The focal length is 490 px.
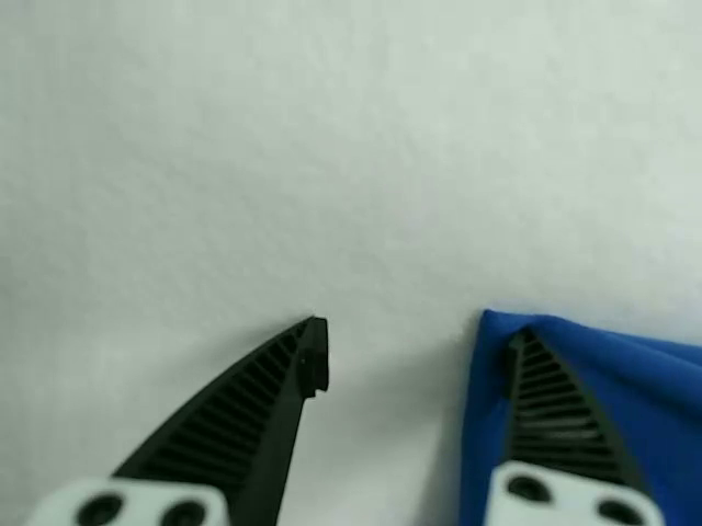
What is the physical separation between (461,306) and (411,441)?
0.044 meters

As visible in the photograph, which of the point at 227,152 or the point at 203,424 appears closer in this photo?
the point at 203,424

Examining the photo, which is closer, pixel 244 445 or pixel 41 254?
pixel 244 445

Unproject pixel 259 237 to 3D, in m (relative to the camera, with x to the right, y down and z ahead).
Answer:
(-0.025, -0.007, 0.135)

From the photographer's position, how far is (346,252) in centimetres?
13.6

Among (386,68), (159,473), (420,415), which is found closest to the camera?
(159,473)

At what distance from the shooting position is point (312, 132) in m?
0.128

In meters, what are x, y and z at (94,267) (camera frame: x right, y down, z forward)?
(-0.070, 0.002, 0.137)

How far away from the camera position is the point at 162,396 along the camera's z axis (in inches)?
5.72

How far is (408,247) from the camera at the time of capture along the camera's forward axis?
0.136 m

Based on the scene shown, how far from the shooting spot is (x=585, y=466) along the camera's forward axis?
3.08 inches

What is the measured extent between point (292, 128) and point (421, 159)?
34 millimetres

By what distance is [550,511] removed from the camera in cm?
6.8

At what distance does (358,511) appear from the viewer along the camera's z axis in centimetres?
15.5

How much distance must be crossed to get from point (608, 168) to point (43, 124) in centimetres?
14.6

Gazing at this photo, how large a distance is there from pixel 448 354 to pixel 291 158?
0.232 ft

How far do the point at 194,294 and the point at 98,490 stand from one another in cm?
7.3

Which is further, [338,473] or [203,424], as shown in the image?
[338,473]

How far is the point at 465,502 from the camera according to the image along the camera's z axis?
0.491 ft

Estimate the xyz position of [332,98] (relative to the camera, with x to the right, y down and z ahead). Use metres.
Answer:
(-0.004, -0.042, 0.126)

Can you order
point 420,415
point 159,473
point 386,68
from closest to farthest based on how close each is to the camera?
point 159,473, point 386,68, point 420,415

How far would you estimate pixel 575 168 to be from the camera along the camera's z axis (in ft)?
0.425

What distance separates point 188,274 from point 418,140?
0.237 ft
